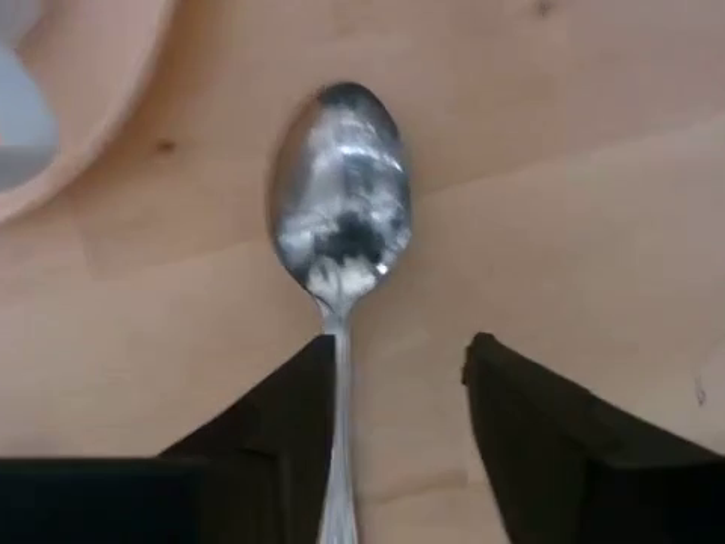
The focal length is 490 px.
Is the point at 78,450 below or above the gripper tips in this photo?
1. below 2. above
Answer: 1
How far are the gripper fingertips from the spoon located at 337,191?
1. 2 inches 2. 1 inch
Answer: 1
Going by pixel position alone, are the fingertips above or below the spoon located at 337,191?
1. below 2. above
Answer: 1
